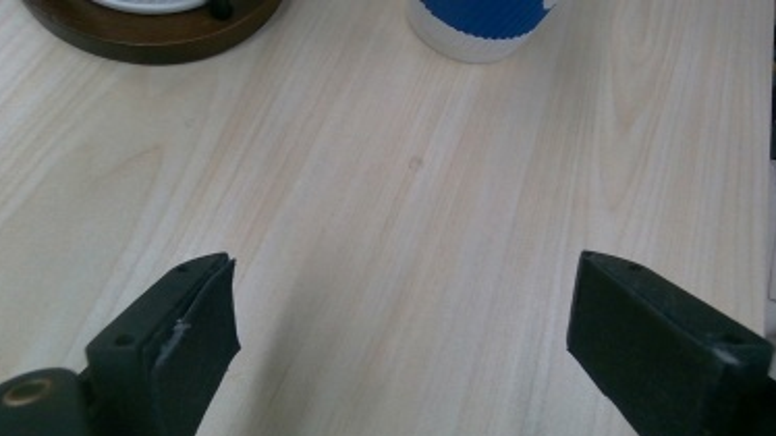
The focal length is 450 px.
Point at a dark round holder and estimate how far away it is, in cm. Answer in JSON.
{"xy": [173, 38], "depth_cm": 16.1}
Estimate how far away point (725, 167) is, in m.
0.199
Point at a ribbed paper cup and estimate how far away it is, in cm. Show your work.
Location: (474, 30)
Edge pixels: (416, 31), (534, 31)
Size in pixels = 534 − 416 = 118 px
True size ≈ 4.8 cm
Distance = focal length × true size / size in pixels = 450 × 4.8 / 118 = 18.3 cm
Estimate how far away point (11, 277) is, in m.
0.138
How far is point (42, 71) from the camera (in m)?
0.161
